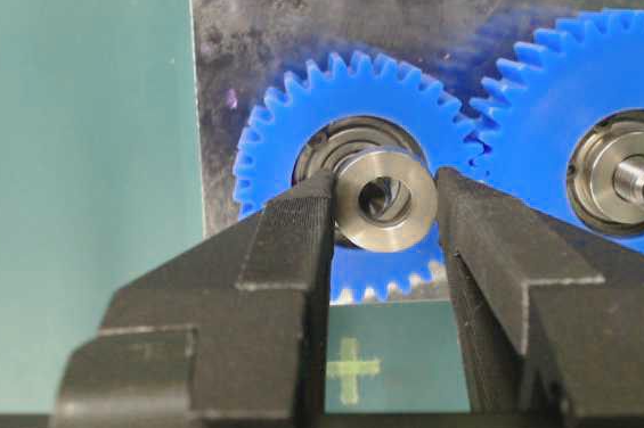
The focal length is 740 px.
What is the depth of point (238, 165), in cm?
18.4
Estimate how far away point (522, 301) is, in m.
0.094
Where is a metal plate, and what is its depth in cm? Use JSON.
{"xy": [254, 31], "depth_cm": 21.3}
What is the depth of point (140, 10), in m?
0.232
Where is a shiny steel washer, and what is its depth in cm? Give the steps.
Position in the image: (384, 162)
Opposite edges: (386, 147), (386, 252)
Span in pixels = 252 − 147 = 105 px
Physical span ≈ 2.3 cm
Distance from the camera = focal length × physical span ÷ span in pixels = 740 × 2.3 ÷ 105 = 16.2 cm
